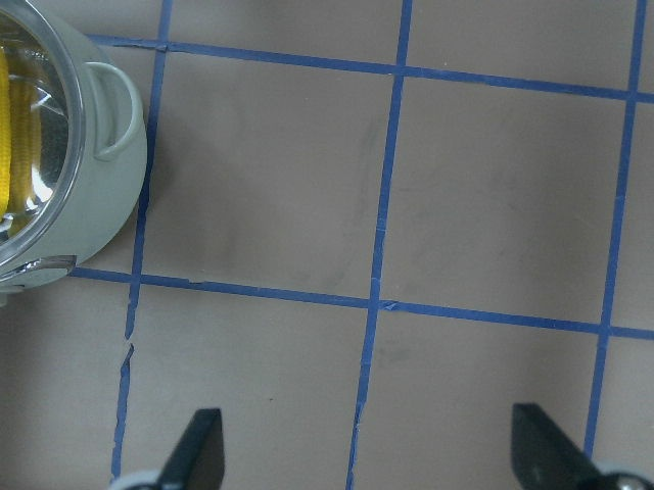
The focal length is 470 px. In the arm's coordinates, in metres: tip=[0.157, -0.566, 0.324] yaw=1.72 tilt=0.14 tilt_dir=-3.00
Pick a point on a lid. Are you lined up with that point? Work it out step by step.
Lid: at (39, 87)
Going straight down, the gripper lands at: (343, 315)
Error right in the image ~ -0.280 m
Error up in the image ~ 0.222 m
Image right, in the arm's axes = (cos(yaw), sin(yaw)) = (cos(1.72), sin(1.72)) = (-0.149, 0.989)
Image up, in the arm's axes = (-sin(yaw), cos(yaw)) = (-0.989, -0.149)
Move = error right * image right + error up * image up = -0.280 * (-0.149, 0.989) + 0.222 * (-0.989, -0.149) = (-0.178, -0.310) m
Goal = tip + move = (0.157, -0.566) + (-0.178, -0.310) = (-0.021, -0.876) m
Distance to move = sqrt((-0.178)**2 + (-0.310)**2) = 0.357 m
Lined up (within 0.02 m)? 0.357 >= 0.02, so no
